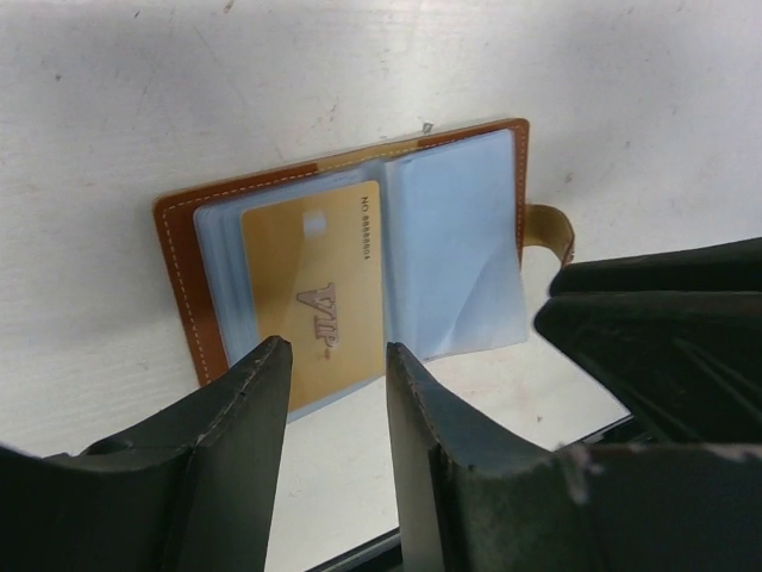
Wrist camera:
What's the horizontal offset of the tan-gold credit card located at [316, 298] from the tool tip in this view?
About 0.9 cm to the left, I think.
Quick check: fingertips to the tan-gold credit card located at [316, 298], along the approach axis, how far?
3.9 cm forward.
